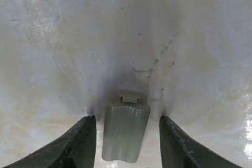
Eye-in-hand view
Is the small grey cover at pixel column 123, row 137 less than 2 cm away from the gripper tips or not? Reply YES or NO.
YES
